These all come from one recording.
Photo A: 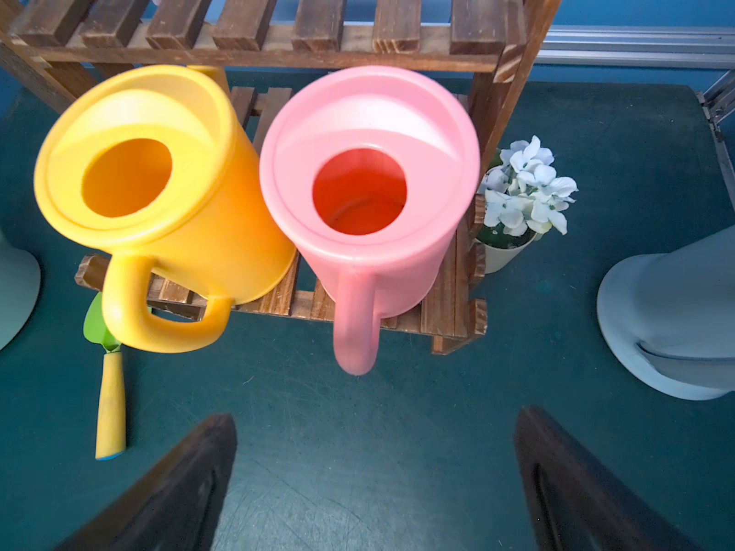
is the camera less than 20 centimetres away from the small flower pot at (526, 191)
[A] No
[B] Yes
A
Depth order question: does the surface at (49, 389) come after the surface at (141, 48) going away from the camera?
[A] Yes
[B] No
A
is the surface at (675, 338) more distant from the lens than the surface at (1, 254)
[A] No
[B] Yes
A
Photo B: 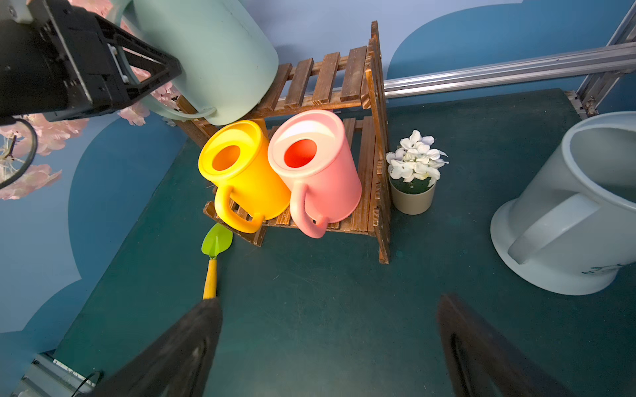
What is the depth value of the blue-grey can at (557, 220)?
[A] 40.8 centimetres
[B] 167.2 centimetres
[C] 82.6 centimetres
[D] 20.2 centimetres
D
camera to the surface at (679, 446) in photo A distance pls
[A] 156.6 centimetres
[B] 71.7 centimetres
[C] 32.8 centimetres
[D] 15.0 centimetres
C
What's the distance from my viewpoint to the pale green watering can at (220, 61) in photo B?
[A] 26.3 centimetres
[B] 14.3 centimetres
A
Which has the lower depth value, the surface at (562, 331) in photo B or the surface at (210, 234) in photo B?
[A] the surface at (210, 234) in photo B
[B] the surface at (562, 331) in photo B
B
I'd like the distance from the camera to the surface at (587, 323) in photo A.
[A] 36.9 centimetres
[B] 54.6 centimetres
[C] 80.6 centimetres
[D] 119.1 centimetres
A
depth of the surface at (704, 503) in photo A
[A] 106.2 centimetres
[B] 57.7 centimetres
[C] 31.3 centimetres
C
